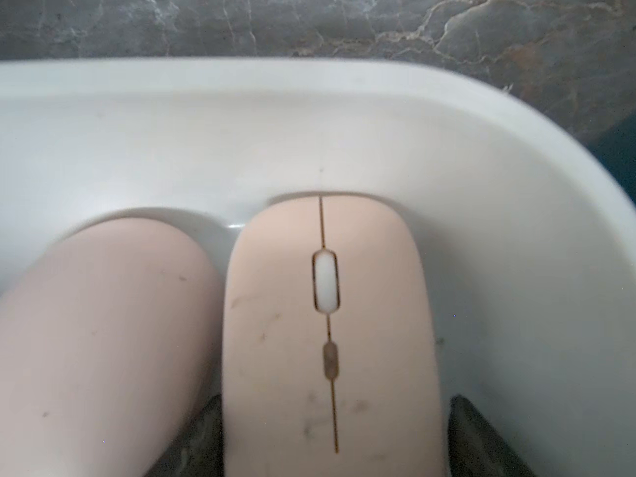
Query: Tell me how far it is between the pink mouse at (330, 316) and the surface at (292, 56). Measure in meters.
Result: Approx. 0.094 m.
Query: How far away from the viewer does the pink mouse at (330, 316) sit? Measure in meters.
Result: Approx. 0.079 m.
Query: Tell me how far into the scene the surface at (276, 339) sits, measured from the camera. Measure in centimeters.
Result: Approx. 7.9 cm.
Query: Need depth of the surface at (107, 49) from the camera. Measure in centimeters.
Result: Approx. 12.7 cm.
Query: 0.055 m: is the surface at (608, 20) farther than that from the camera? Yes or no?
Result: Yes.
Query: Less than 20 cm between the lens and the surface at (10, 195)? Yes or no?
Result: Yes.
